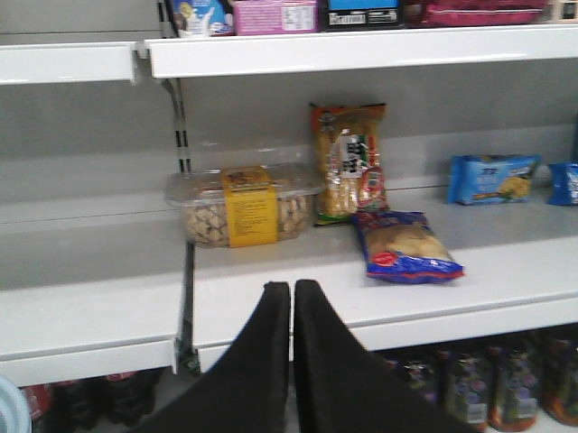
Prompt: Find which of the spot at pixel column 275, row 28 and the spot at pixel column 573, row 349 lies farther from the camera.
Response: the spot at pixel column 573, row 349

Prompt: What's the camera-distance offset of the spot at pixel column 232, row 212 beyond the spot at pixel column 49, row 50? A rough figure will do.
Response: about 27 centimeters

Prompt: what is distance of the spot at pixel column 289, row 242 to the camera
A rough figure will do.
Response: about 69 centimeters

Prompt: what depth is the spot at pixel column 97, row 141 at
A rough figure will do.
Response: about 74 centimeters

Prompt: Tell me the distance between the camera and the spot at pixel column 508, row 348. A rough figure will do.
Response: about 66 centimeters

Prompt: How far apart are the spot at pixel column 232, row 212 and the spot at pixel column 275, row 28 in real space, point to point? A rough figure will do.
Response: about 27 centimeters

